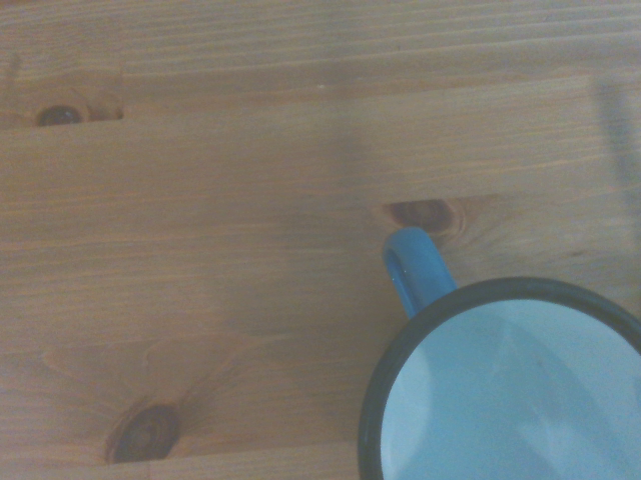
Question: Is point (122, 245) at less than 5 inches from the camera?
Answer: nope

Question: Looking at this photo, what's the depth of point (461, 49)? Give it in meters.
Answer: Its depth is about 0.258 meters.

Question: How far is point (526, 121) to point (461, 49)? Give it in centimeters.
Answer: approx 4.1 centimeters

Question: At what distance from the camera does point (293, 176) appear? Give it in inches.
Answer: 9.9 inches or so.

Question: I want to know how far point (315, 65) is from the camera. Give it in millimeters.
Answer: I'd estimate 259 millimeters.

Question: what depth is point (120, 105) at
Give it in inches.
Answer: Maybe 10.1 inches.

